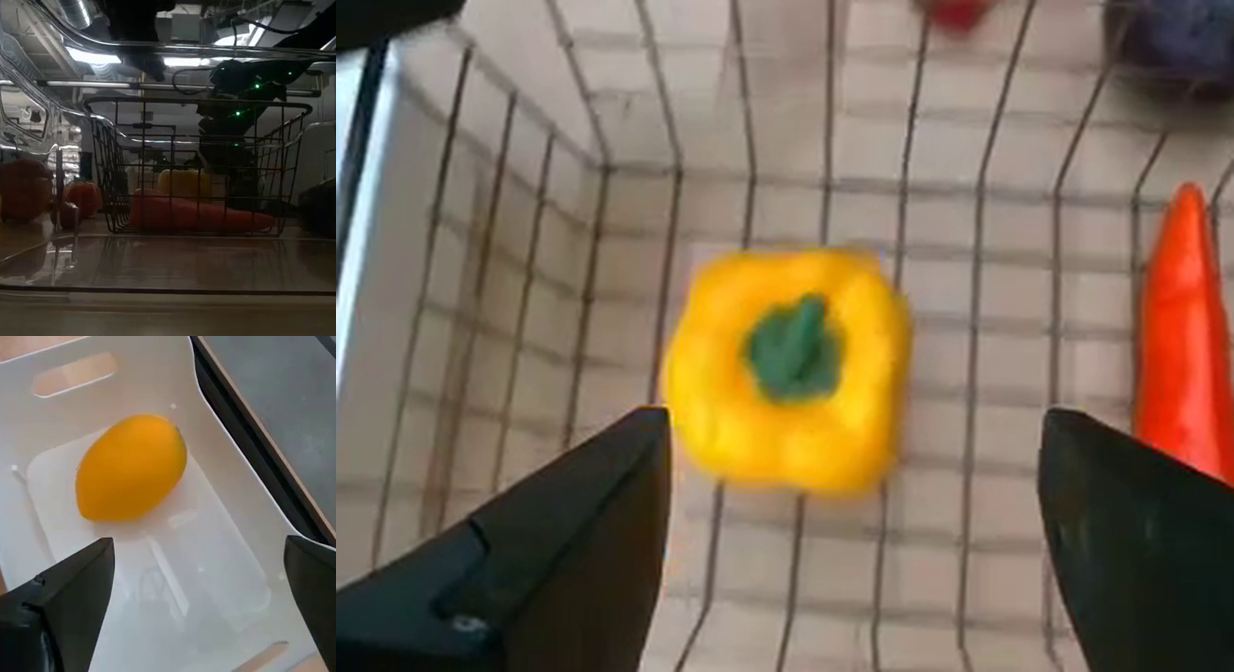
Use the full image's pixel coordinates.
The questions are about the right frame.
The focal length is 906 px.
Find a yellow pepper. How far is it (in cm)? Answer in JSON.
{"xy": [786, 364], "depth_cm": 24.8}
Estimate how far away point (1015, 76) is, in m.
0.351
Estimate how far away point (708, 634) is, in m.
0.303
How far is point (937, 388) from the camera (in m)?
0.320
